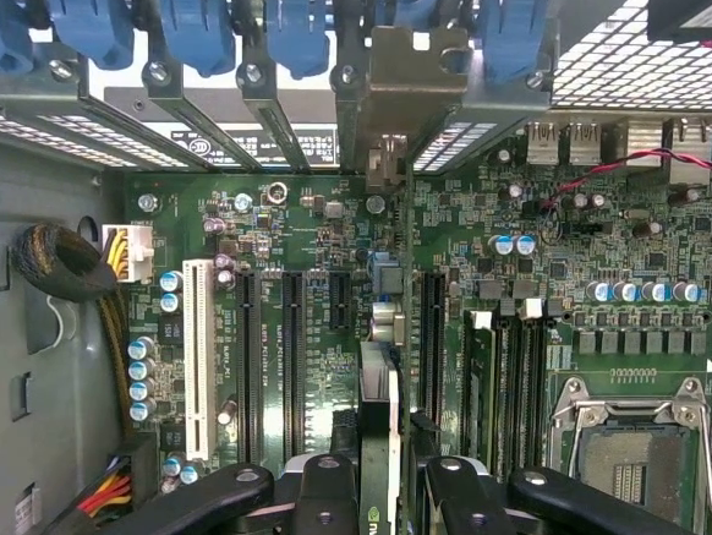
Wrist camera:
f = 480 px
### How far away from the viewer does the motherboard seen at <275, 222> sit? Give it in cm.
21.4cm

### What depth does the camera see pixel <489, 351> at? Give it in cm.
20.6cm

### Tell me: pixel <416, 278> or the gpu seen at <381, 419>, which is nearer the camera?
the gpu seen at <381, 419>

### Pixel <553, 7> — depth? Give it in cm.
9.9cm

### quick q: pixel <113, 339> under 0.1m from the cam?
no

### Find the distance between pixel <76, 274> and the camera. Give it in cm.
15.9cm

